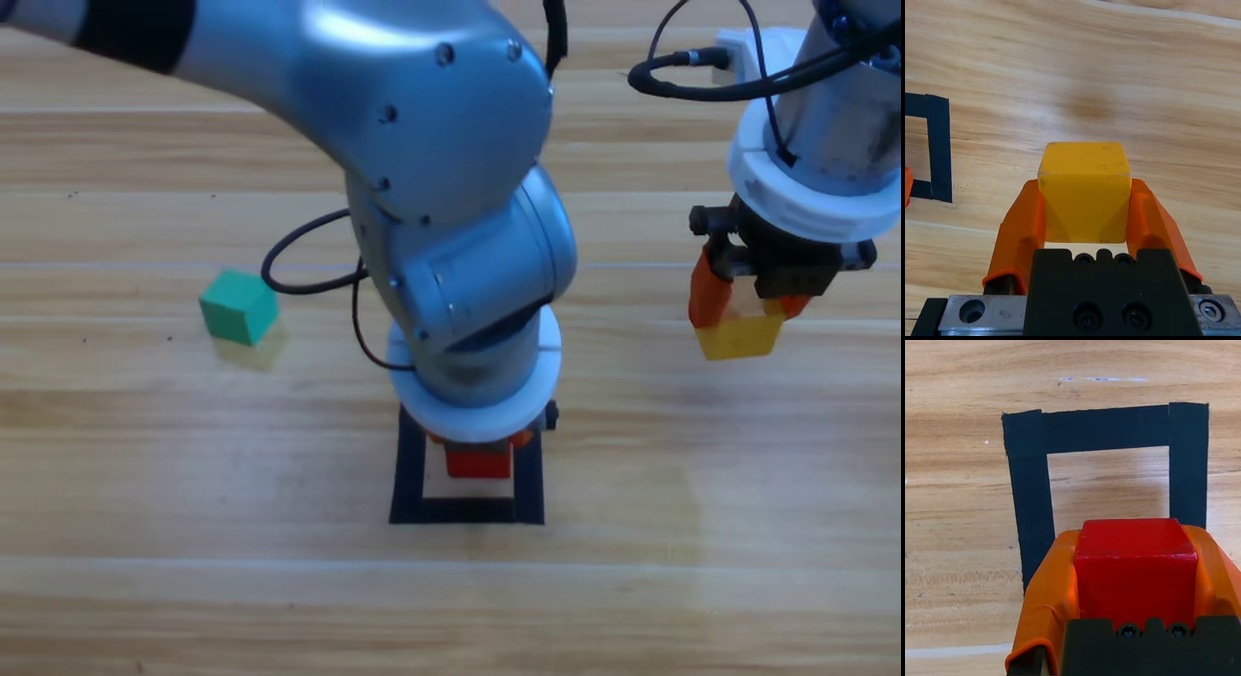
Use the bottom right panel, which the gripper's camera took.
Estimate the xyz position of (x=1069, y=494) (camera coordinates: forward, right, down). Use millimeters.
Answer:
(178, -2, -7)

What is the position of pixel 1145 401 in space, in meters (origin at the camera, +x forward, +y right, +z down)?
(0.164, 0.036, -0.053)

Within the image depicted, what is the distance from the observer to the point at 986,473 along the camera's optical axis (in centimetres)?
18.0

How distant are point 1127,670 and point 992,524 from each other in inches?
5.37

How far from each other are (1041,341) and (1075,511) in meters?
0.084

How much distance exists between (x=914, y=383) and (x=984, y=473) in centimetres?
5.3

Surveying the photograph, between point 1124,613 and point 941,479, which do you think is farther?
point 941,479

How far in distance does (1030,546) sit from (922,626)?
0.082m

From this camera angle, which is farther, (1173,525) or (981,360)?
(981,360)

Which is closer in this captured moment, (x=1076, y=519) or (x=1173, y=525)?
(x=1173, y=525)

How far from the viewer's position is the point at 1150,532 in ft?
0.410

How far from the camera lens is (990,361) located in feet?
0.551

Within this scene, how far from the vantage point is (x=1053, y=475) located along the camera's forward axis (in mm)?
176

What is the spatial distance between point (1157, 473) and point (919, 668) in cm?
18.3

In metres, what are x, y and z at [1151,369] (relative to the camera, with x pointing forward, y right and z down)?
(0.161, 0.038, -0.067)

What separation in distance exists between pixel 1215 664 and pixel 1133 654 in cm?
1.6

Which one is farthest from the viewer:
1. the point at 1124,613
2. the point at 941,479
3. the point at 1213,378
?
the point at 941,479

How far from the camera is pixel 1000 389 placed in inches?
6.70

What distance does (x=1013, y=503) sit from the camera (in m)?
0.182

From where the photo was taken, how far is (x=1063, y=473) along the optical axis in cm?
17.6

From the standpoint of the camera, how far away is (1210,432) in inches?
6.45

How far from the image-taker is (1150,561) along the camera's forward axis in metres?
0.106

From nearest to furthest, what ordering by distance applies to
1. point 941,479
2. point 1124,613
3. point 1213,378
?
point 1124,613
point 1213,378
point 941,479
